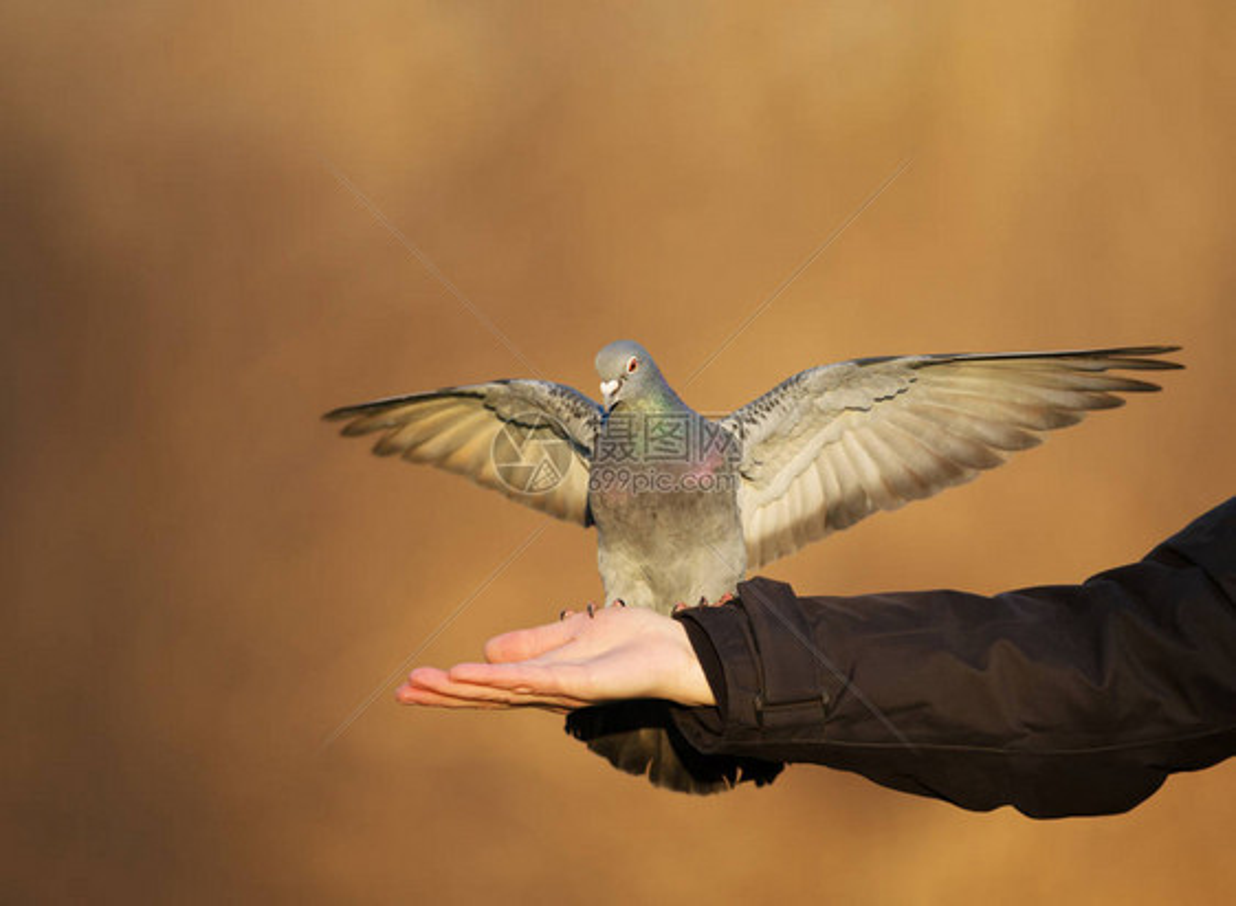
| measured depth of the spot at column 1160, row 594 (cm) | 63 |
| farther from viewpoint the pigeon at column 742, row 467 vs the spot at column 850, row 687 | pigeon at column 742, row 467 |
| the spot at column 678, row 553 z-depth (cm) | 92 |
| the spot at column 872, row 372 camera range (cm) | 91 |
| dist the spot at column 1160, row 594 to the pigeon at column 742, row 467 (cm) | 38 |
